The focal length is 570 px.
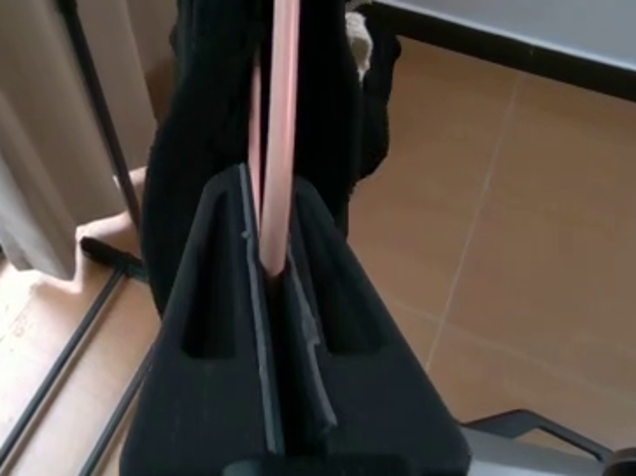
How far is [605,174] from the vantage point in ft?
4.835

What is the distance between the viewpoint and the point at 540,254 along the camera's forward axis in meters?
1.352

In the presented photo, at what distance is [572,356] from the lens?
4.028 ft

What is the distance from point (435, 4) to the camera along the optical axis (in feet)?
5.315

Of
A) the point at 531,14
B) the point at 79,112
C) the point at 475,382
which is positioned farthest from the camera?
the point at 531,14

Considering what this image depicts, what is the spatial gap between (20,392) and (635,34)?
1.618 m

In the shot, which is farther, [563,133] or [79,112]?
[563,133]

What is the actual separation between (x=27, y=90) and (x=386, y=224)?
33.24 inches

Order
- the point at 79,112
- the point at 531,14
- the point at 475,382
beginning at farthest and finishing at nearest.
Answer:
1. the point at 531,14
2. the point at 475,382
3. the point at 79,112

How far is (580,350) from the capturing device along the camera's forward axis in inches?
48.54

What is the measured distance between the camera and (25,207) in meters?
0.954

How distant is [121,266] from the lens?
4.083 feet

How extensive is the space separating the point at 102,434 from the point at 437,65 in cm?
128.4

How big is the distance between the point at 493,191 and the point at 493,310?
1.026ft

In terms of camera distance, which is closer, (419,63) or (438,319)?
(438,319)

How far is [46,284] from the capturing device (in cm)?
121.6

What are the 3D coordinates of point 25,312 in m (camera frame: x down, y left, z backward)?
(0.167, 0.644, -1.177)

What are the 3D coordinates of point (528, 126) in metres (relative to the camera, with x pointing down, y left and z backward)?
(-0.287, -0.524, -1.551)

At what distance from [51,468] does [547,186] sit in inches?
49.24

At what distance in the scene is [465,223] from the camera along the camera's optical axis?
139.0cm

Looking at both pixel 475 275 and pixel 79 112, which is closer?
pixel 79 112

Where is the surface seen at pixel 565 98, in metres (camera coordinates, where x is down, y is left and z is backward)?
(-0.368, -0.634, -1.605)

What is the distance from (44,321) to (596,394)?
3.644 ft
